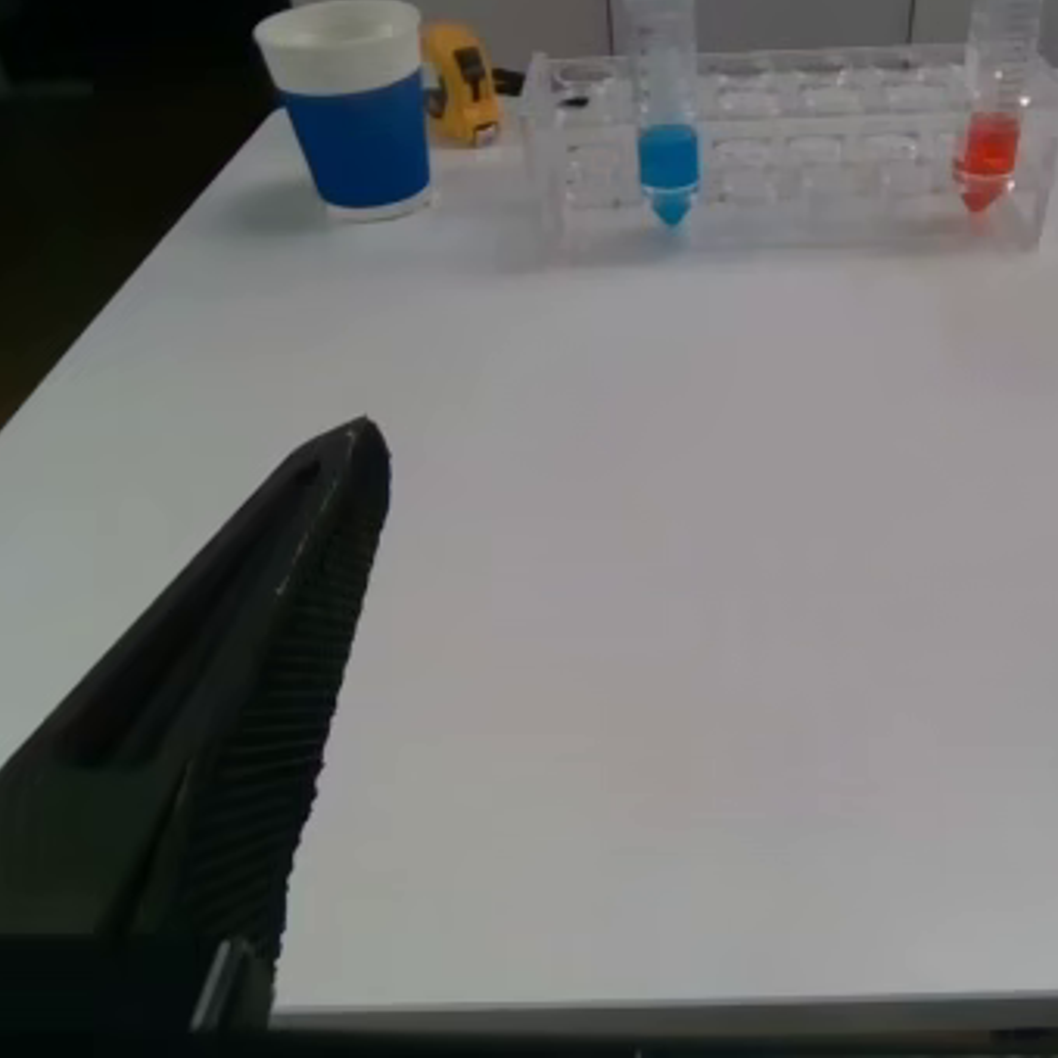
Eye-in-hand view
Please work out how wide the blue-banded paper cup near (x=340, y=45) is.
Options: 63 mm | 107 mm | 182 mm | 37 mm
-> 63 mm
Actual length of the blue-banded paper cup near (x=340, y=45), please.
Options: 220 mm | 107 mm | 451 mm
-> 107 mm
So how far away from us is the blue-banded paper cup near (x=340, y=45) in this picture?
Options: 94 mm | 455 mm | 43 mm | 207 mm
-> 455 mm
